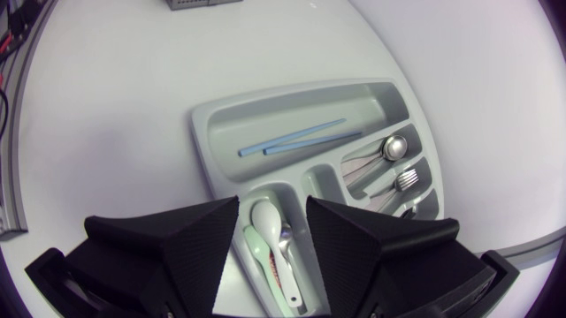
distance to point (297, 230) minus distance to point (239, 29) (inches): -3
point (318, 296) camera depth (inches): 7
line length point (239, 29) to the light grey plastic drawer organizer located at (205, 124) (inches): 8
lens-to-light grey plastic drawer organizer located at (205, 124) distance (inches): 7
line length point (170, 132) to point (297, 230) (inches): 6
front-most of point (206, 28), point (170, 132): point (170, 132)
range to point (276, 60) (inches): 11
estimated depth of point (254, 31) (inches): 11
